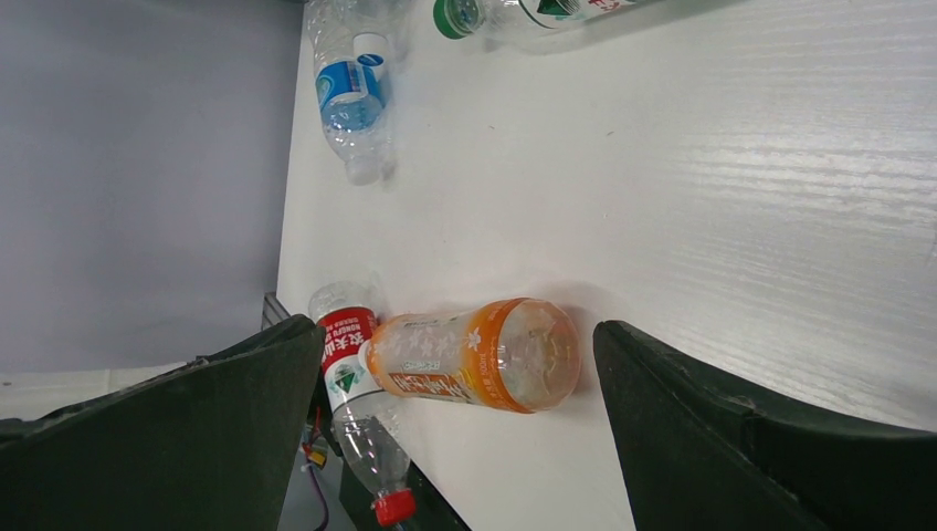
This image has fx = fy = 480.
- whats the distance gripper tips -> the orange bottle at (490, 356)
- 11.0 centimeters away.
